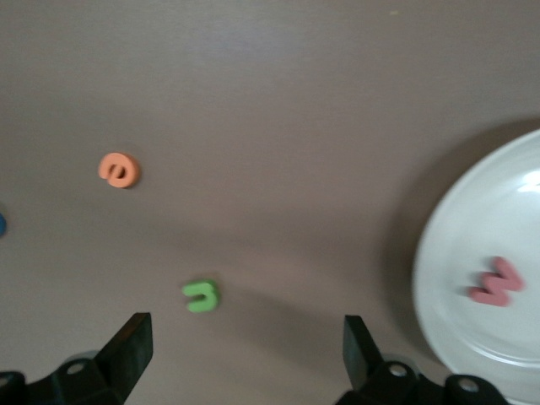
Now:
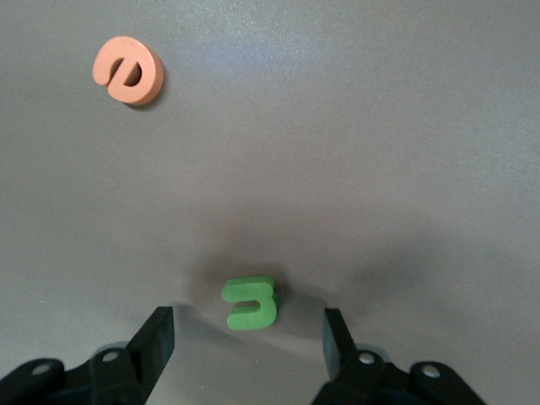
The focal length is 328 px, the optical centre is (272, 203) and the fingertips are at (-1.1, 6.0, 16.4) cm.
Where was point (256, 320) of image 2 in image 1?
[205, 305]
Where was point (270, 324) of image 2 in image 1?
[214, 307]
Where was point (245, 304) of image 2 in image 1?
[197, 296]
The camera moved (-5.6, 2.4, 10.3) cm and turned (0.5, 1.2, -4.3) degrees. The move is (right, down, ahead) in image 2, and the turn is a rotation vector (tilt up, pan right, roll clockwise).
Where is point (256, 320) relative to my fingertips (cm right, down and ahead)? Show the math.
In image 1: (205, 305)
Lens distortion: small
With the camera's turn undone = (205, 305) rotated by (-0.5, -1.2, 4.3) degrees = (190, 303)
Shift in x = 190 - 256 = -66 px
Pixels from centre = 190 - 272 = -82 px
Depth = (focal length * move right - pixels from centre * move ahead) / shift = (328 * (-5.6) - (-82) * 10.3) / (-66) = (-1836.8 - (-844.6)) / (-66) = -992.2 / (-66) = 15.0 cm
Right of the camera = (x - centre x) * depth / focal length = (256 - 272) * 15.0 / 328 = -0.7 cm
Down from the camera = (y - centre y) * depth / focal length = (320 - 203) * 15.0 / 328 = 5.4 cm
From the fingertips = (right, down, depth) - fingertips = (-0.7, 5.4, 15.0) - (-1.1, 6.0, 16.4) = (0.4, -0.6, -1.4) cm
Would closing now pinch that exact spot? yes
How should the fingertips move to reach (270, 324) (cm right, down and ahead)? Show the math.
In image 1: (214, 307)
Lens distortion: small
With the camera's turn undone = (214, 307) rotated by (-0.5, -1.2, 4.3) degrees = (199, 306)
Shift in x = 199 - 270 = -71 px
Pixels from centre = 199 - 272 = -73 px
Depth = (focal length * move right - pixels from centre * move ahead) / shift = (328 * (-5.6) - (-73) * 10.3) / (-71) = (-1836.8 - (-751.9)) / (-71) = -1084.9 / (-71) = 15.3 cm
Right of the camera = (x - centre x) * depth / focal length = (270 - 272) * 15.3 / 328 = -0.1 cm
Down from the camera = (y - centre y) * depth / focal length = (324 - 203) * 15.3 / 328 = 5.6 cm
From the fingertips = (right, down, depth) - fingertips = (-0.1, 5.6, 15.3) - (-1.1, 6.0, 16.4) = (1.0, -0.4, -1.1) cm
Would closing now pinch that exact spot? yes
